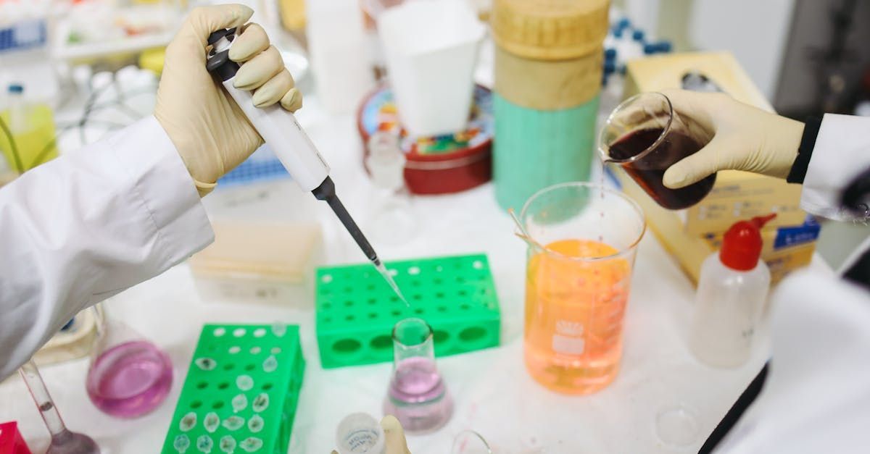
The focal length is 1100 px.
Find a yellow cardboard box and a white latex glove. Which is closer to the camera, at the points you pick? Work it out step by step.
Yellow cardboard box: pixel (728, 182), depth ≈ 93.3 cm
White latex glove: pixel (734, 138), depth ≈ 84.1 cm
Depths: 84.1 < 93.3
Closer to the camera: white latex glove
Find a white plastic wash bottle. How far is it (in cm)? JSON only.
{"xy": [731, 297], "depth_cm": 88.9}
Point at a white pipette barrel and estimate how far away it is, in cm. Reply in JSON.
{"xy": [286, 143], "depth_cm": 81.9}
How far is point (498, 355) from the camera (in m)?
0.93
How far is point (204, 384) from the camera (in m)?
0.86
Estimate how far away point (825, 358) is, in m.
0.61
